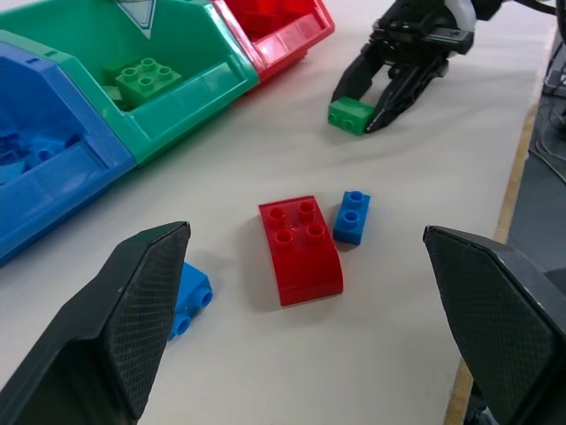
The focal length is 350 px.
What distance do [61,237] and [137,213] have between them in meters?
0.044

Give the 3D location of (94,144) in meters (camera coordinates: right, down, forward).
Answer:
(-0.108, -0.040, 0.198)

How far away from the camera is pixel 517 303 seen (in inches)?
2.56

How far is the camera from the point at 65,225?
209 mm

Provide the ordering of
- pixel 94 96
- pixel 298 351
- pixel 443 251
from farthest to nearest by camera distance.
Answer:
1. pixel 94 96
2. pixel 298 351
3. pixel 443 251

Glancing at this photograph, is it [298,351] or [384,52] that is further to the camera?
[384,52]

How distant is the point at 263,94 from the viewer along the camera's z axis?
30.7cm

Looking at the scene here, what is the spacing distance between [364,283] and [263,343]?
5.7 centimetres

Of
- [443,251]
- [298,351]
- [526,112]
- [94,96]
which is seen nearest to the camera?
[443,251]

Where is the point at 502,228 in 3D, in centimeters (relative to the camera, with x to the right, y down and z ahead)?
(12.1, 0.8, 18.9)

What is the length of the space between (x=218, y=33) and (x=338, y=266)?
0.209 meters

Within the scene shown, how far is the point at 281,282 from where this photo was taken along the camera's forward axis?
0.536 ft

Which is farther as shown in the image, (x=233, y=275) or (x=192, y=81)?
(x=192, y=81)

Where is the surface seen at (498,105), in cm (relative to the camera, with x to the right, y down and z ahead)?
(17.0, -8.5, 27.1)

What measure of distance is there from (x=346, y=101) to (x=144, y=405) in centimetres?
24.8

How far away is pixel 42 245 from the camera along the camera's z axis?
0.198 metres

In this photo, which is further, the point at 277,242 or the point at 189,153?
the point at 189,153

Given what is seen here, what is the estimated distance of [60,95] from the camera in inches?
7.54

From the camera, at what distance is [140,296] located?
0.068m

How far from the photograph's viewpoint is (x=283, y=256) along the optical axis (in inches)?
6.60

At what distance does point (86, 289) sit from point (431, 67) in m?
0.284

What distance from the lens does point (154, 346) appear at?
2.94 inches

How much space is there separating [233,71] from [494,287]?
0.799ft
